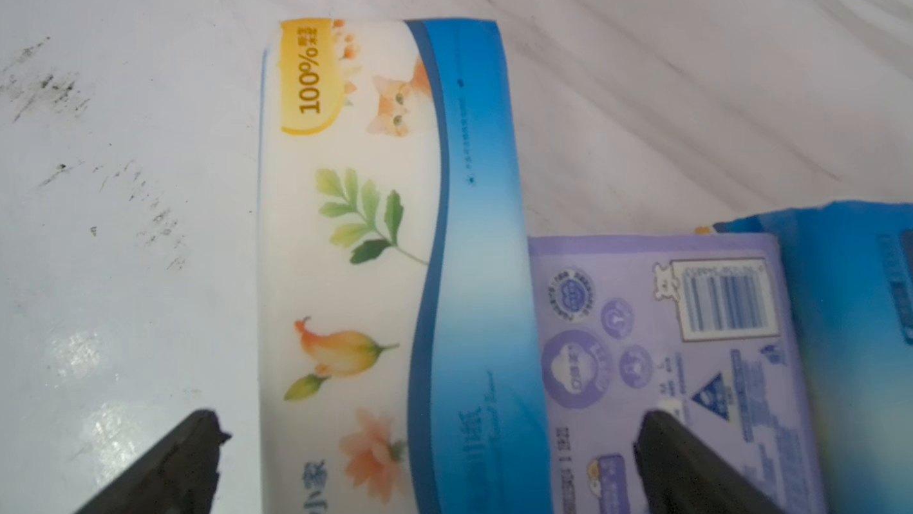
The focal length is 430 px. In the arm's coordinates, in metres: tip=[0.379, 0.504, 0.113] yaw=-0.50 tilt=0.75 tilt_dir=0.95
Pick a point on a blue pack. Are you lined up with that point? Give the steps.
Blue pack: at (908, 359)
Where the gripper would land if lowered straight down: (430, 439)
Gap right in the image ≈ 0.150 m
Gap up in the image ≈ 0.015 m
Image right, in the arm's axes = (cos(yaw), sin(yaw)) = (cos(-0.50), sin(-0.50)) = (0.878, -0.479)
Image up, in the arm's axes = (-sin(yaw), cos(yaw)) = (0.479, 0.878)
Move = gap right × image right + gap up × image up = 0.150 × (0.878, -0.479) + 0.015 × (0.479, 0.878) = (0.139, -0.059) m
Target = tip + move = (0.379, 0.504) + (0.139, -0.059) = (0.518, 0.445) m
Length of the move = √(0.139² + (-0.059)²) = 0.151 m
Lined up (within 0.02 m)? 0.151 ≥ 0.02, so no
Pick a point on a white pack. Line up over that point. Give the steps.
White pack: at (360, 258)
Where the gripper would land if lowered straight down: (430, 439)
Gap right in the image ≈ -0.017 m
Gap up in the image ≈ 0.037 m
Image right, in the arm's axes = (cos(yaw), sin(yaw)) = (cos(-0.50), sin(-0.50)) = (0.878, -0.479)
Image up, in the arm's axes = (-sin(yaw), cos(yaw)) = (0.479, 0.878)
Move = gap right × image right + gap up × image up = -0.017 × (0.878, -0.479) + 0.037 × (0.479, 0.878) = (0.003, 0.041) m
Target = tip + move = (0.379, 0.504) + (0.003, 0.041) = (0.382, 0.545) m
Length of the move = √(0.003² + 0.041²) = 0.041 m
Lined up before moving (within 0.02 m)? 0.041 ≥ 0.02, so no
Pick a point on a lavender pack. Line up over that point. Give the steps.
Lavender pack: at (660, 359)
Where the gripper would land if lowered straight down: (430, 439)
Gap right in the image ≈ 0.076 m
Gap up in the image ≈ 0.014 m
Image right, in the arm's axes = (cos(yaw), sin(yaw)) = (cos(-0.50), sin(-0.50)) = (0.878, -0.479)
Image up, in the arm's axes = (-sin(yaw), cos(yaw)) = (0.479, 0.878)
Move = gap right × image right + gap up × image up = 0.076 × (0.878, -0.479) + 0.014 × (0.479, 0.878) = (0.073, -0.024) m
Target = tip + move = (0.379, 0.504) + (0.073, -0.024) = (0.452, 0.480) m
Length of the move = √(0.073² + (-0.024)²) = 0.077 m
Lined up before moving (within 0.02 m)? 0.077 ≥ 0.02, so no
